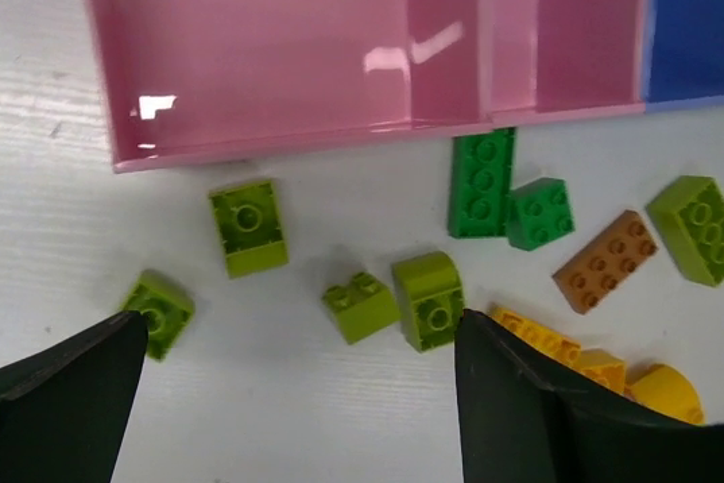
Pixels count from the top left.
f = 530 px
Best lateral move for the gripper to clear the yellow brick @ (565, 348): left.
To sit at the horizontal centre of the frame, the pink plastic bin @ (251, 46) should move right.
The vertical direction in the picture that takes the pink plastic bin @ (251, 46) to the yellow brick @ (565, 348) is down.
